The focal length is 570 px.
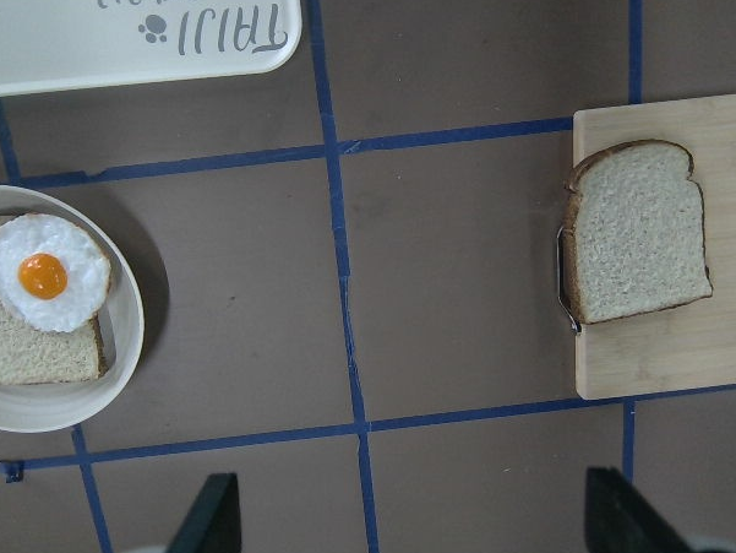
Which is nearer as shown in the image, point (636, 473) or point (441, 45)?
point (441, 45)

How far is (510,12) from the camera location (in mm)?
421

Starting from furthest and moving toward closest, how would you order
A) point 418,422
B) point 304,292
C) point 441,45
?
point 418,422, point 304,292, point 441,45

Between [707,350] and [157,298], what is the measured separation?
1.506 ft

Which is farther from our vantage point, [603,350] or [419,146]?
[603,350]

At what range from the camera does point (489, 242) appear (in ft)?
1.520

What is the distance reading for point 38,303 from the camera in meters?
0.432

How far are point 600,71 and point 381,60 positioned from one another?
0.167 m

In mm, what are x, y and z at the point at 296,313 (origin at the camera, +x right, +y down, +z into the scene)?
(-59, 30, 472)

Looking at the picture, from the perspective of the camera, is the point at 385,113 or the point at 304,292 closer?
the point at 385,113

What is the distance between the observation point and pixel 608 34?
1.402ft

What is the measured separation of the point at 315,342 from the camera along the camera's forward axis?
1.570 feet

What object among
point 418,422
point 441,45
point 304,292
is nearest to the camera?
point 441,45

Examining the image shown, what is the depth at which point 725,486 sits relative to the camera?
0.526 m

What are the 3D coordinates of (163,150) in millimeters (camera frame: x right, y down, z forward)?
(-157, -97, 436)

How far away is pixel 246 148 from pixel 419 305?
186 millimetres

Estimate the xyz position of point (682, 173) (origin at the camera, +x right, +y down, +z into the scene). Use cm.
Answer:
(23.5, -7.7, 42.6)

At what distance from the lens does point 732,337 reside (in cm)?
47.6

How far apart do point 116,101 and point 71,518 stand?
1.211 feet

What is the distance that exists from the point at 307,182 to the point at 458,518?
0.334 meters

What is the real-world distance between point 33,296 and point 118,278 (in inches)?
2.39

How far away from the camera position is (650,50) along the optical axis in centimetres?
43.1

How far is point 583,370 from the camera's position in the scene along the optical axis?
479 millimetres
